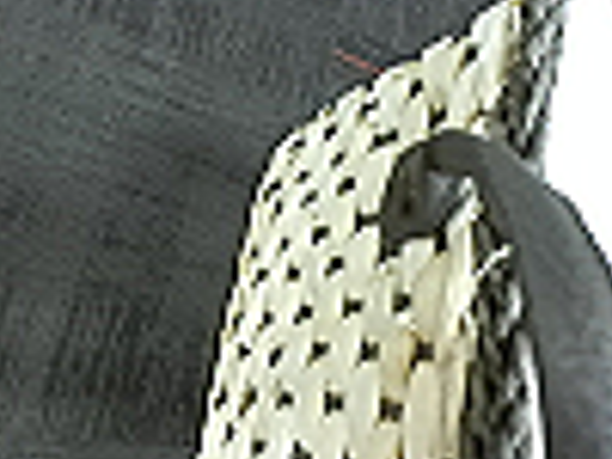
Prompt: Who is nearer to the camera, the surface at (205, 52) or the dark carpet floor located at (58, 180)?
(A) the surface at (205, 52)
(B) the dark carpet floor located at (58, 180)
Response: (B)

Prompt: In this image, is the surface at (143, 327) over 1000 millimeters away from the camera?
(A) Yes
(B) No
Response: (B)

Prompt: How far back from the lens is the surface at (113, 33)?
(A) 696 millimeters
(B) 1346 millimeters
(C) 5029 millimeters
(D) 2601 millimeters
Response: (A)

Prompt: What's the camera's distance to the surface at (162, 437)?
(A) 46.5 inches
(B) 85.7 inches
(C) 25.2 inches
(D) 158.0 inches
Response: (C)

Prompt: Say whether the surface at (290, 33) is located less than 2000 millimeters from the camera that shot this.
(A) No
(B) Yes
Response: (B)

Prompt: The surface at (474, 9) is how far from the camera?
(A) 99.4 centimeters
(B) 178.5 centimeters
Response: (A)

